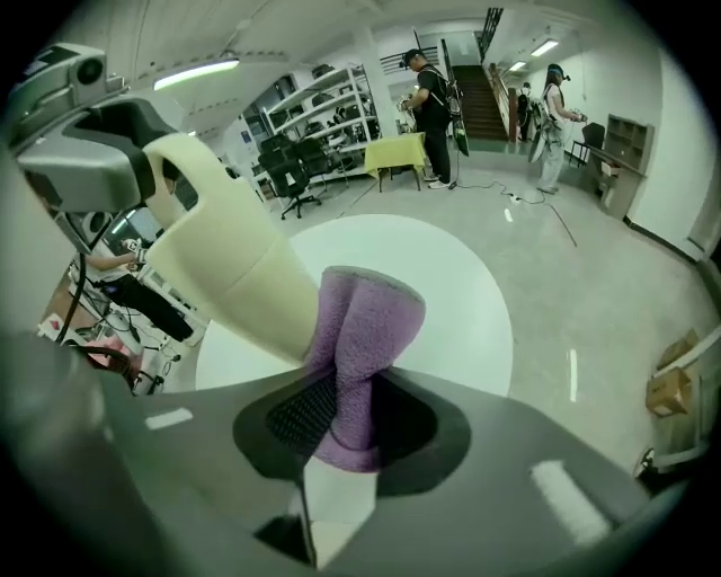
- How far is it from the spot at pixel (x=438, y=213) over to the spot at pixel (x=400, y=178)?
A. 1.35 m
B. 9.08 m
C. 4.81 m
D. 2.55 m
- A.
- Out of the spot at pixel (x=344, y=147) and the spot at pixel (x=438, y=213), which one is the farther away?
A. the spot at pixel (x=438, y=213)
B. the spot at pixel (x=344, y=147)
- B.
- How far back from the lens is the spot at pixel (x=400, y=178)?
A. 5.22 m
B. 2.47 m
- B.
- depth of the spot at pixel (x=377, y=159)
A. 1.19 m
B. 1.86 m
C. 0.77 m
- B.
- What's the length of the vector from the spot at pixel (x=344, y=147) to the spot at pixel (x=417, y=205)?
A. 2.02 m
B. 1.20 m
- A.
